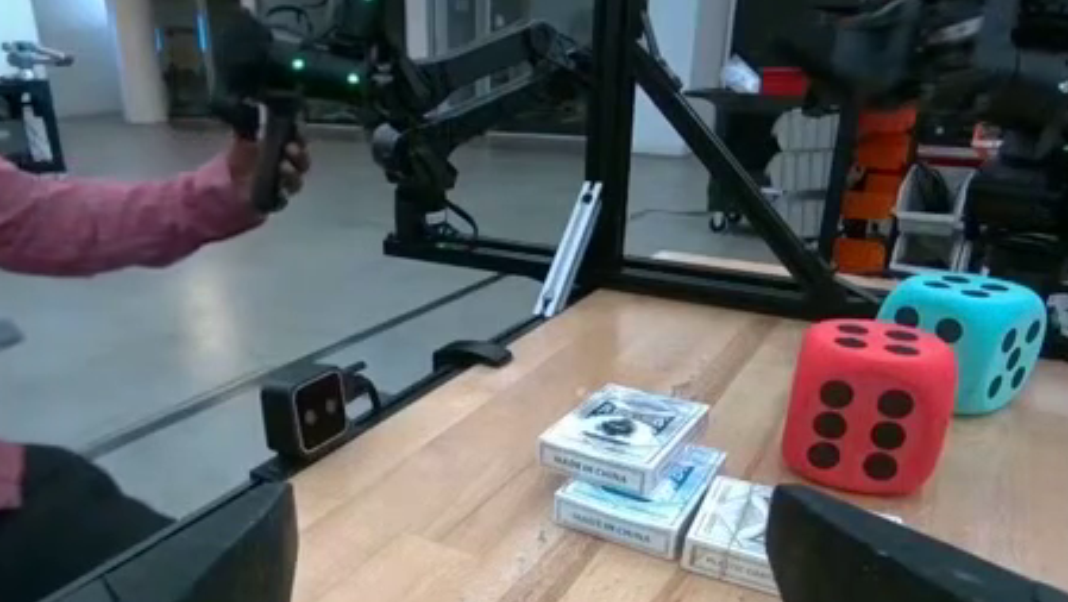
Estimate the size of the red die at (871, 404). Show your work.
True span: about 9.5 cm
Edge pixels: (852, 491), (889, 323)
Apparent span = sqrt((889 - 852)^2 + (491 - 323)^2) = 172 px
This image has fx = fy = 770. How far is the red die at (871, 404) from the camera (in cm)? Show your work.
Depth = focal length * true span / apparent span = 770 * 9.5 / 172 = 42.5 cm
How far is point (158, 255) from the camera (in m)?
0.656
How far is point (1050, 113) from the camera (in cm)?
51.6
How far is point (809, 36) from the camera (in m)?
0.499
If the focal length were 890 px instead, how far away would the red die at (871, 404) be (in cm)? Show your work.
Depth = focal length * true span / apparent span = 890 * 9.5 / 172 = 49.2 cm
